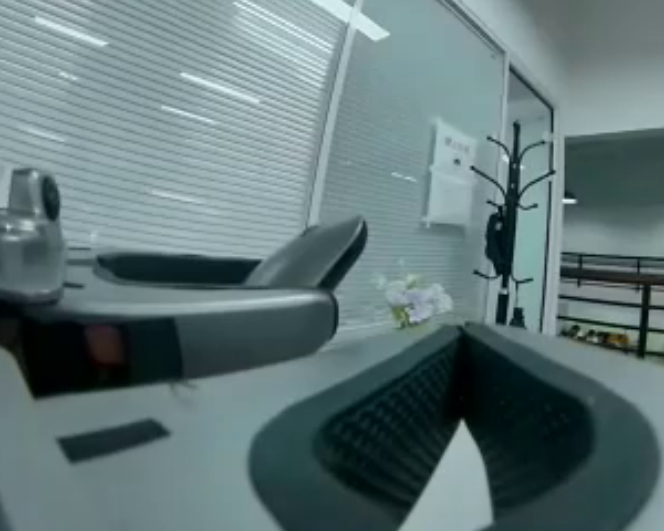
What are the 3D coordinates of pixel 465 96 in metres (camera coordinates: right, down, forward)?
(0.615, -0.811, 1.378)

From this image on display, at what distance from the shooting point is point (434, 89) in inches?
49.66

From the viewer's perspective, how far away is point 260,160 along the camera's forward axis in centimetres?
97.2

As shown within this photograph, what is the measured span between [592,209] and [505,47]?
4954 millimetres

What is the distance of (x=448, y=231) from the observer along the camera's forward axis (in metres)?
1.448

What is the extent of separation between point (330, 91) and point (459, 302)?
1.119m

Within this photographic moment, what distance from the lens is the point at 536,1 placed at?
161.5cm

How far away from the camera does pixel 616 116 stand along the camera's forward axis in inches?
67.81

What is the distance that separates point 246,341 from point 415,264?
130.7cm

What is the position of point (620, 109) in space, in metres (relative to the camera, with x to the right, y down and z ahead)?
(2.153, -1.101, 1.682)

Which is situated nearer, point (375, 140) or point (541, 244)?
point (375, 140)

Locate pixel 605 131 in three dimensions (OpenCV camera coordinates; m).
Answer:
(2.058, -0.943, 1.817)

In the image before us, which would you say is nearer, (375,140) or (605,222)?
(375,140)

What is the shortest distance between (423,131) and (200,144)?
0.861 meters

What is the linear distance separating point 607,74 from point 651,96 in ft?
1.456

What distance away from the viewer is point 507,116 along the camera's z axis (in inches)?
66.08

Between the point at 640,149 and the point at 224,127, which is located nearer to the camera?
the point at 224,127

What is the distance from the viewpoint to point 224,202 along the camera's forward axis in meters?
0.953

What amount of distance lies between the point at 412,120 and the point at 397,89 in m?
0.145

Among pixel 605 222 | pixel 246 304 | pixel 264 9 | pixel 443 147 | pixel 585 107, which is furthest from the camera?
pixel 605 222

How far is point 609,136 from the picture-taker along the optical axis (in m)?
1.832

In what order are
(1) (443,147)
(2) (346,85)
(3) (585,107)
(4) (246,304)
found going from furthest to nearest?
(3) (585,107) > (1) (443,147) > (2) (346,85) > (4) (246,304)

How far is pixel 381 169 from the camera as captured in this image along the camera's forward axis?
119.9 centimetres
